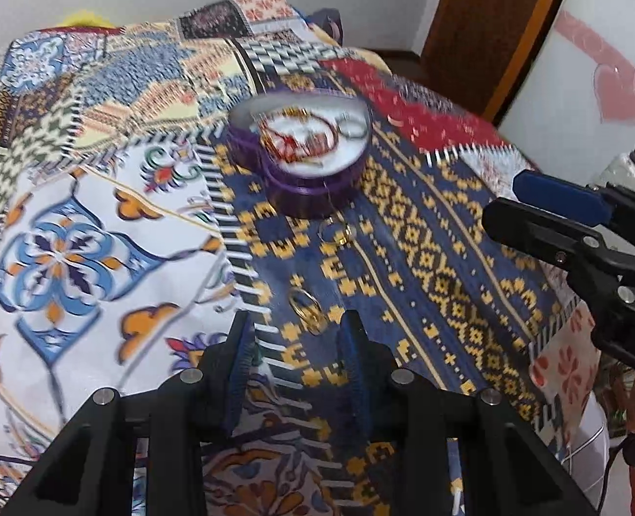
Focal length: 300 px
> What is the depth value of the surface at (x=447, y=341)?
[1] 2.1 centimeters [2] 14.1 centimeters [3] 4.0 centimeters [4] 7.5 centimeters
[2] 14.1 centimeters
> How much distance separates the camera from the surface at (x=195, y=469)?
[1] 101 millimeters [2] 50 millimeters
[2] 50 millimeters
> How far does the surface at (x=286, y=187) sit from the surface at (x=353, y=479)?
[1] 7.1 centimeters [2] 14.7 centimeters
[2] 14.7 centimeters
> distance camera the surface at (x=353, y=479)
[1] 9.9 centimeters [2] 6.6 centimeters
[1] 9.9 centimeters
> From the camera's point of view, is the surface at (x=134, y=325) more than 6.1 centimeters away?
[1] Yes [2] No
[1] Yes
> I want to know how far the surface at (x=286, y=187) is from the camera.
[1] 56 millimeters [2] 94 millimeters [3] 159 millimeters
[3] 159 millimeters
